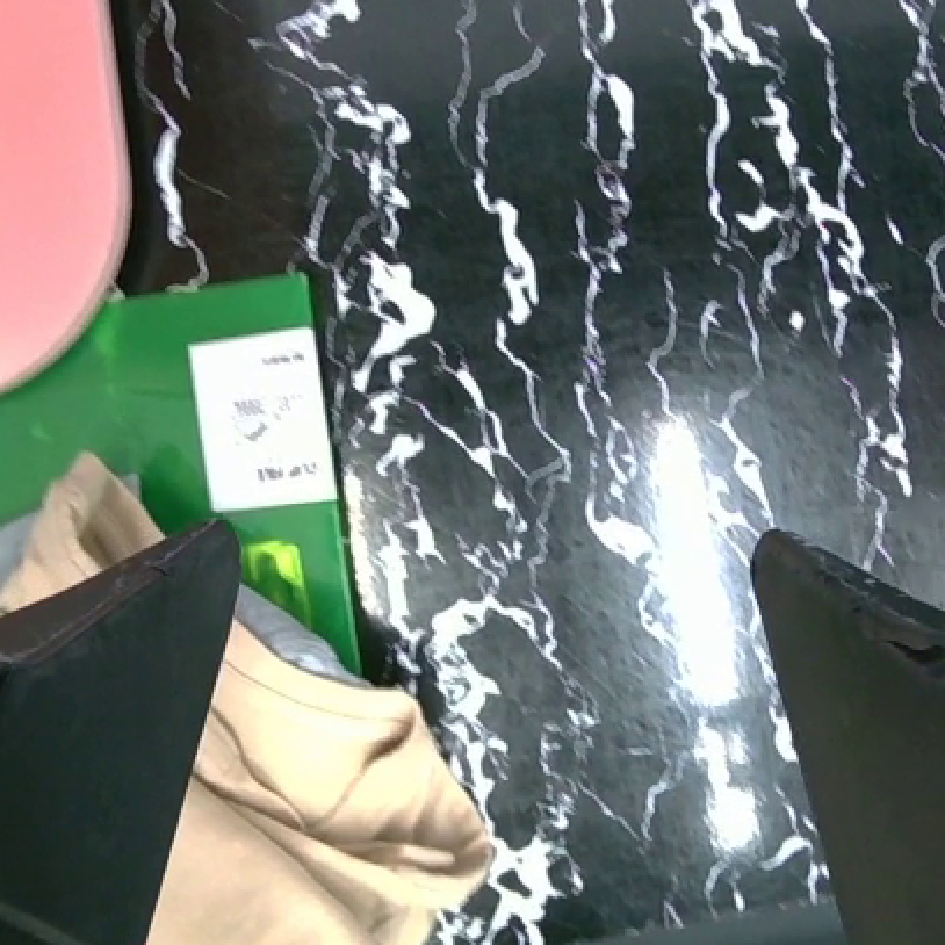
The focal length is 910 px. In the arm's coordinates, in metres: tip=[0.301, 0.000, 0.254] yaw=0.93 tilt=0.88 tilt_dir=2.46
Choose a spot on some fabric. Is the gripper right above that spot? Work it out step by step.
Fabric: at (326, 839)
Where the gripper would land: (477, 483)
Offset right in the picture ≈ -0.057 m
Offset up in the picture ≈ -0.135 m
Picture right, in the arm's axes = (cos(yaw), sin(yaw)) = (cos(0.93), sin(0.93)) = (0.598, 0.802)
Picture up, in the arm's axes = (-sin(yaw), cos(yaw)) = (-0.802, 0.598)
Move = offset right × picture right + offset up × picture up = -0.057 × (0.598, 0.802) + (-0.135) × (-0.802, 0.598) = (0.074, -0.126) m
Target = tip + move = (0.301, 0.000) + (0.074, -0.126) = (0.375, -0.126) m
Distance to move = √(0.074² + (-0.126)²) = 0.146 m
Lined up (within 0.02 m)? 0.146 ≥ 0.02, so no
